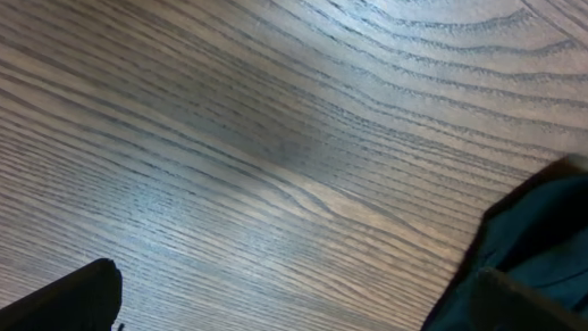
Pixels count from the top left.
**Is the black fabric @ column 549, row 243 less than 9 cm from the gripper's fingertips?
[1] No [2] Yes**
1

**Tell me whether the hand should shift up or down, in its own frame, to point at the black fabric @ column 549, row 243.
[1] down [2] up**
1

